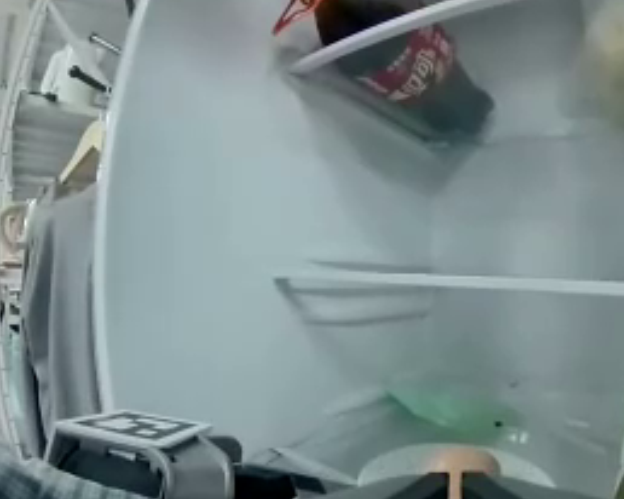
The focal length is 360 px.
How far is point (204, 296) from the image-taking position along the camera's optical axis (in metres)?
0.309

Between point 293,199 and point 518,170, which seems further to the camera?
point 518,170

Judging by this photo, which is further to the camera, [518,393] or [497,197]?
[497,197]

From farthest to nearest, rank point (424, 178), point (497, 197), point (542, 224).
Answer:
point (424, 178)
point (497, 197)
point (542, 224)

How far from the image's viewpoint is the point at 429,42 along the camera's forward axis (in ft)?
1.093

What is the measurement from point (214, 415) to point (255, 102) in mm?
269

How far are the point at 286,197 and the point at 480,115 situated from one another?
28.0 centimetres

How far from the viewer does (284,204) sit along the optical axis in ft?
1.185

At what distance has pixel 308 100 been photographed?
378 mm

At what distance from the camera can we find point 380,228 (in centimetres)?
45.0

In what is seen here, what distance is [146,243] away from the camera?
28.2 cm

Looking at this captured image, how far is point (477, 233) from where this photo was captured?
469 millimetres

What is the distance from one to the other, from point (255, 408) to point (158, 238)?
16.5 centimetres

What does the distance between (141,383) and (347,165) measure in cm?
28.8

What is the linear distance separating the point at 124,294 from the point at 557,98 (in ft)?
1.685

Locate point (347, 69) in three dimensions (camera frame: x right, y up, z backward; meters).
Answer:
(0.025, 0.175, -0.352)

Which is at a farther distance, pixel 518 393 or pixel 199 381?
pixel 518 393

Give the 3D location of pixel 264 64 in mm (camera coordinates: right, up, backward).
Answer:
(-50, 170, -346)

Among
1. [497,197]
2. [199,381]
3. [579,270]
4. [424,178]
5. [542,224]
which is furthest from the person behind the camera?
[424,178]

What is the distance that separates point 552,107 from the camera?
40.0 cm

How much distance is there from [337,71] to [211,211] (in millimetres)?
181

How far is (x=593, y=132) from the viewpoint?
0.357m

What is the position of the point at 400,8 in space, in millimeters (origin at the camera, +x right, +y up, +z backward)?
(64, 220, -306)
